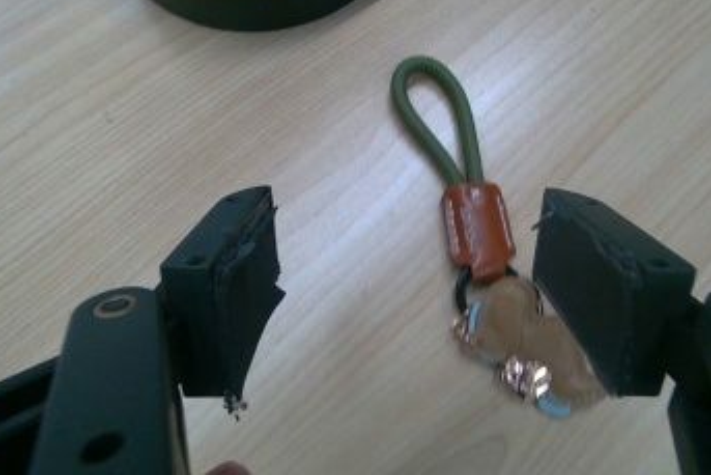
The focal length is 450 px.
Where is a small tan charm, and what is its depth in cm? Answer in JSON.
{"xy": [521, 345], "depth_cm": 16.7}
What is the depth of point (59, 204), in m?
0.19
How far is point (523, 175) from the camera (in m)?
0.20
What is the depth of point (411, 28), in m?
0.21
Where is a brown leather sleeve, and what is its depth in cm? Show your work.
Location: (477, 225)
Edges: (469, 184), (488, 280)
Span in the image = sqrt((488 - 469)^2 + (280 - 184)^2) = 98 px
True span ≈ 3.9 cm
Distance = focal length * true span / span in the image = 450 * 3.9 / 98 = 17.9 cm
